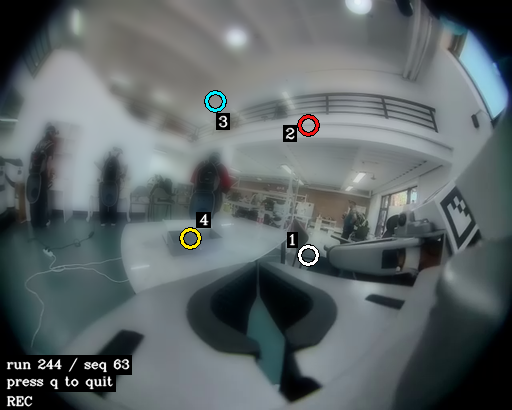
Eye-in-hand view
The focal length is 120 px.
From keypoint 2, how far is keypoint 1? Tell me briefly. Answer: Approximately 7.9 ft.
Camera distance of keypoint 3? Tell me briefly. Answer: Around 13.9 ft.
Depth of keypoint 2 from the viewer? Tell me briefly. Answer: Close to 6.9 ft.
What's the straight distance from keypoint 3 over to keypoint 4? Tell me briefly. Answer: That's roughly 20.2 ft.
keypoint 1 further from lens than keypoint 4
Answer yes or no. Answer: yes
